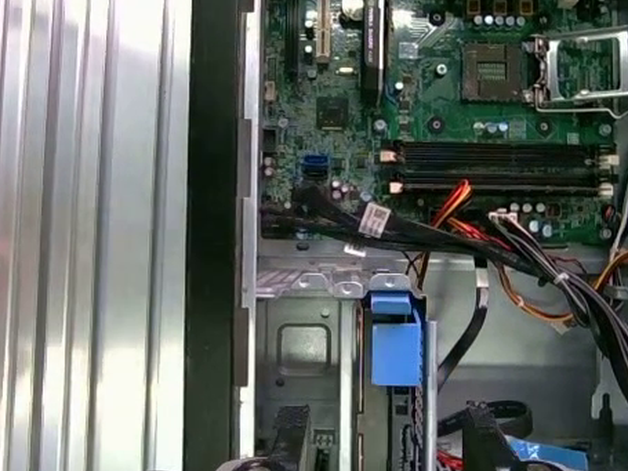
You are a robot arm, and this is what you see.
The spot at (367, 140) is farther from the camera than the disk @ (395, 354) by 0.14 meters.
The estimated distance from the spot at (440, 159) to the disk @ (395, 354) is 0.17 meters.
Between the spot at (86, 196) and the spot at (479, 319), the one that comes first in depth is the spot at (479, 319).
The range from the camera to the spot at (463, 399) is 0.39 meters.
The camera is separated from the spot at (545, 404) by 0.38 meters.
A string stretched from the spot at (503, 381) to the spot at (86, 196) would measure 0.32 meters.
The distance between the lens and the spot at (440, 159) is 0.36 meters.
The vector from the spot at (367, 140) to the spot at (545, 404) has a length of 0.23 meters.
